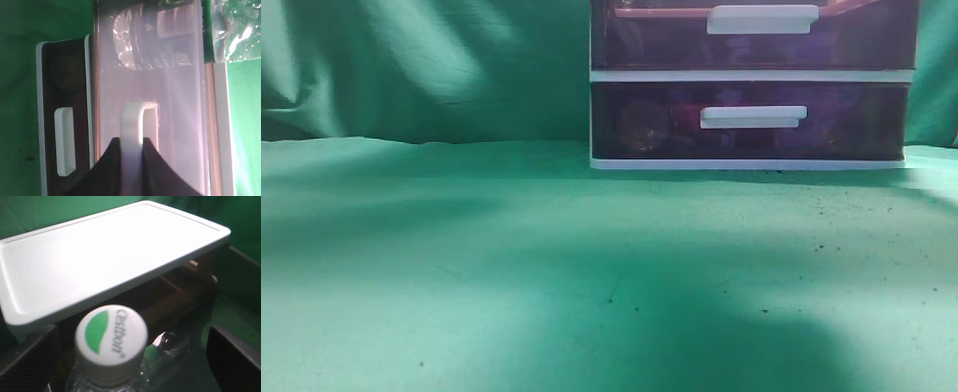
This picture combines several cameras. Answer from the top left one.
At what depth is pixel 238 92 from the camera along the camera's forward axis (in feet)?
1.43

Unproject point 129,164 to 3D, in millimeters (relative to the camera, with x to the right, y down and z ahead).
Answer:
(-1, 36, 98)

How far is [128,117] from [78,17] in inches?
17.74

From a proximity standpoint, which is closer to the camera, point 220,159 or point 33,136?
point 220,159

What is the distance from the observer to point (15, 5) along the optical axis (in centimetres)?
31.4

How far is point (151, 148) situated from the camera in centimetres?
9.8

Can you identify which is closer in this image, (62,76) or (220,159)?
(220,159)

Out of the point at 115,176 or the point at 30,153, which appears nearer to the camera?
the point at 115,176

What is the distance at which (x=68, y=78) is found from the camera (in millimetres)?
328

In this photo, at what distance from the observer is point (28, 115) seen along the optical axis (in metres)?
0.32

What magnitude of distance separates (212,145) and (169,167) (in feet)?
0.64

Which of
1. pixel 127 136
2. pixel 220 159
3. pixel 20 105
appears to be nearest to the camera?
pixel 127 136

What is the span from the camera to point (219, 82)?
0.26m

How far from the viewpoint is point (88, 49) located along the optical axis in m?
0.32

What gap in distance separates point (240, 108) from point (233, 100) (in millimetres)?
21

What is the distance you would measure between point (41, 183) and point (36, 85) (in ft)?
0.52

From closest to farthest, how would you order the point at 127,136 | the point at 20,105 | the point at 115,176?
the point at 115,176 < the point at 127,136 < the point at 20,105

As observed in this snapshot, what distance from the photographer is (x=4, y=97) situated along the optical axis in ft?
0.92

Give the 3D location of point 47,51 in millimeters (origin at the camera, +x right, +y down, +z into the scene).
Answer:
(-145, -67, 347)

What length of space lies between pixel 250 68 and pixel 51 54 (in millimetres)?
406

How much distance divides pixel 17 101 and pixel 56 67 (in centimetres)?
8.0

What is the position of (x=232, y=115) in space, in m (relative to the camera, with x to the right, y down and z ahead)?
(0.215, 0.052, 0.430)

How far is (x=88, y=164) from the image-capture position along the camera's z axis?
1.001 ft
